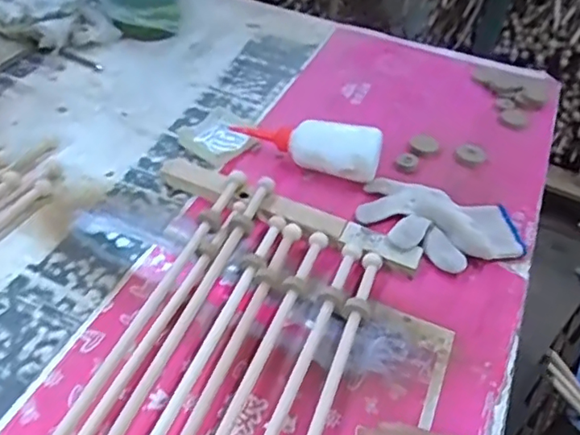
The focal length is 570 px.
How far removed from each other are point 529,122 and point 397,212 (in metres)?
0.26

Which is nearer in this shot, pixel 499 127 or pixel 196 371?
pixel 196 371

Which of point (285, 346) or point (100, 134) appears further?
point (100, 134)

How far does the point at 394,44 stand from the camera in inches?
34.29

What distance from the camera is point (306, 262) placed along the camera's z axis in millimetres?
561

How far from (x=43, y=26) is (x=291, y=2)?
809 millimetres

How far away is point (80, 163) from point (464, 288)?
0.44 metres

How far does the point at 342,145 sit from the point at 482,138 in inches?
8.83

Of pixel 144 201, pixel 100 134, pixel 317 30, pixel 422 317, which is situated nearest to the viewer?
pixel 422 317

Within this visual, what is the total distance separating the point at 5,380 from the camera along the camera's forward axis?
45.7 centimetres

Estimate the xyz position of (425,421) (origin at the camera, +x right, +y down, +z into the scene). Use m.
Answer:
(0.109, 0.164, 0.459)

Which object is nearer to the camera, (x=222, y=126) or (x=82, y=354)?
(x=82, y=354)

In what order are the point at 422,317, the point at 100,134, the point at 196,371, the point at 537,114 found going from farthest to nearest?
1. the point at 537,114
2. the point at 100,134
3. the point at 422,317
4. the point at 196,371

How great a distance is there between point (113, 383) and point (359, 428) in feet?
0.65

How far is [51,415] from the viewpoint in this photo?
1.440 feet

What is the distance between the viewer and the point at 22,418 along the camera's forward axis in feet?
1.43

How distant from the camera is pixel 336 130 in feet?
2.07

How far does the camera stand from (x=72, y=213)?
0.59 m

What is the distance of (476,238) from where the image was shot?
56.9 centimetres

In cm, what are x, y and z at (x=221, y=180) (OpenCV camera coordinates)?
(-7.2, -3.9, 60.4)

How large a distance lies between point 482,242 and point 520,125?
0.25m

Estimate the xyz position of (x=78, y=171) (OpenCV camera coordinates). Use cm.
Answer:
(-23.6, -5.2, 63.7)

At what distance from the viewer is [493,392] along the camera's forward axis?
0.48 metres
